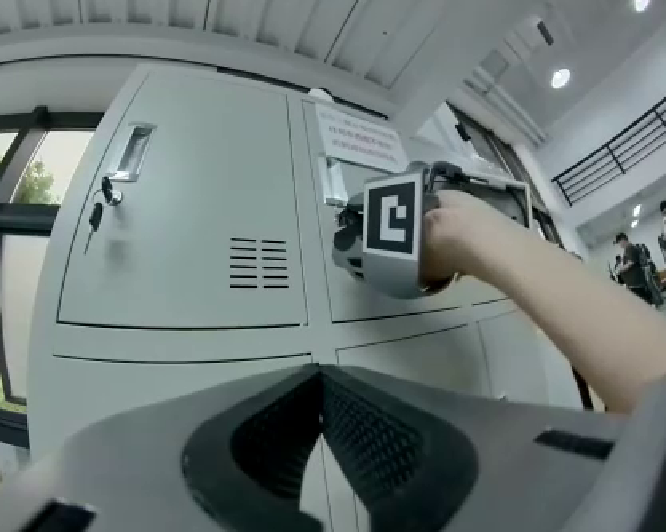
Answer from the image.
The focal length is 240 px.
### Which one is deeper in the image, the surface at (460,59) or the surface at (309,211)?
That's the surface at (460,59).

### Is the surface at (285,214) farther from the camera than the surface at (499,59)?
No

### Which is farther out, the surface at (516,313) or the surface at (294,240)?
It would be the surface at (516,313).

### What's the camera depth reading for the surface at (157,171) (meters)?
Maybe 0.243 m.

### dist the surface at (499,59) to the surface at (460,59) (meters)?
~3.971 m

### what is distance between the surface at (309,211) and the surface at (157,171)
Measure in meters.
Estimated: 0.206 m.

